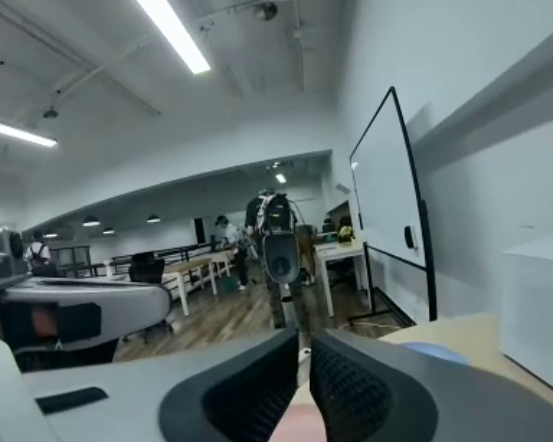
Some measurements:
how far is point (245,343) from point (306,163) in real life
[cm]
514.9 cm
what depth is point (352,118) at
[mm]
2250 mm
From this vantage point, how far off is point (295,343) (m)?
0.098 m
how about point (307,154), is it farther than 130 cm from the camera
yes
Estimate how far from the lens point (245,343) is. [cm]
8.6 cm
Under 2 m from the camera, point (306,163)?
no
